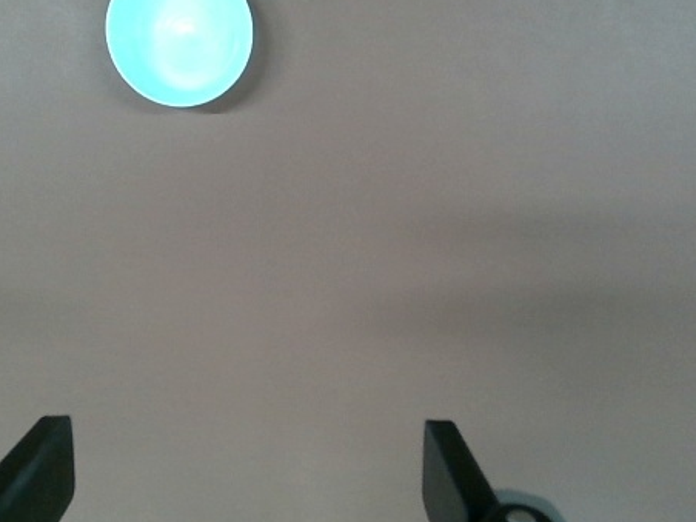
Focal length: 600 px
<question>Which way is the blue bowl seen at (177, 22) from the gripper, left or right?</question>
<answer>Looks like left.</answer>
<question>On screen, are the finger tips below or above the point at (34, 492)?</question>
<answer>In the frame, the finger tips are above the point at (34, 492).</answer>
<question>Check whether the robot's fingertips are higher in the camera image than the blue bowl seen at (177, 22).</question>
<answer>No.</answer>
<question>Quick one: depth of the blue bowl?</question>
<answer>I'd estimate 51.6 centimetres.</answer>
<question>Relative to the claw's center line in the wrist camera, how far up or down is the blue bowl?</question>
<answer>Looks like 18.6 centimetres up.</answer>
